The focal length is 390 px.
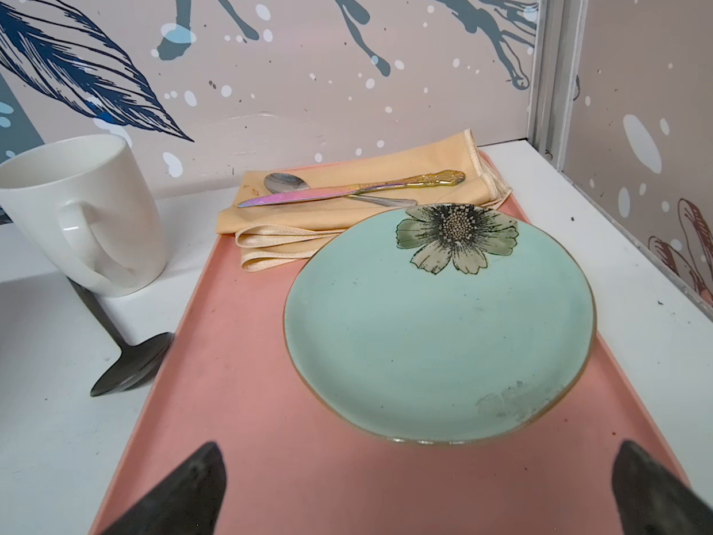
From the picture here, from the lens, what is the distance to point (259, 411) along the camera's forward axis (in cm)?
24.4

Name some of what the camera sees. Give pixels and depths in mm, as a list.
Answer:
- iridescent knife (299, 197): 401 mm

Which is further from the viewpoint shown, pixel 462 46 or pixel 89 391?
pixel 462 46

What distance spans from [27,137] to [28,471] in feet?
1.17

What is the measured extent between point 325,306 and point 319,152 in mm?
268

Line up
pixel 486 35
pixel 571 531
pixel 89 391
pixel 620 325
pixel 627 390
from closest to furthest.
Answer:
pixel 571 531 → pixel 627 390 → pixel 620 325 → pixel 89 391 → pixel 486 35

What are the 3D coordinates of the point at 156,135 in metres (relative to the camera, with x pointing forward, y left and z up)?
(0.470, 0.220, 0.140)

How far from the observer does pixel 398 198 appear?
38.1cm

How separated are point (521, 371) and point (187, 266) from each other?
0.29 m

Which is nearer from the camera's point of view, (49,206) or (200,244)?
(49,206)

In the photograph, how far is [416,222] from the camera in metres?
0.33

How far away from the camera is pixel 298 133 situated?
477mm

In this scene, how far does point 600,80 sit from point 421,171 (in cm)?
21.1

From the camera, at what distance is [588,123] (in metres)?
0.40

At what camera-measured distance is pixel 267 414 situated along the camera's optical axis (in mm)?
242

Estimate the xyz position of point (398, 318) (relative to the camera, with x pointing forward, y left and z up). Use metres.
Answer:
(0.265, -0.030, -0.032)

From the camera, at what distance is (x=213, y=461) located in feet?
0.33

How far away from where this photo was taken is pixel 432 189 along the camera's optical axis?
38.5cm
